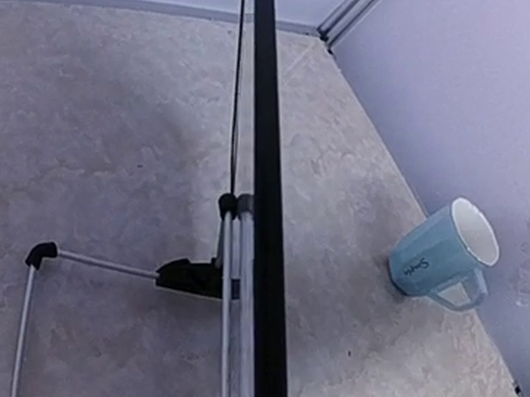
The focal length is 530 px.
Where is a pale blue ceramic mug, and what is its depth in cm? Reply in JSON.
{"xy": [444, 256], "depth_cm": 53.3}
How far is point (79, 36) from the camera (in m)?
0.504
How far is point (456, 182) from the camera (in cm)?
76.2
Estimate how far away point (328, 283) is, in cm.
52.9
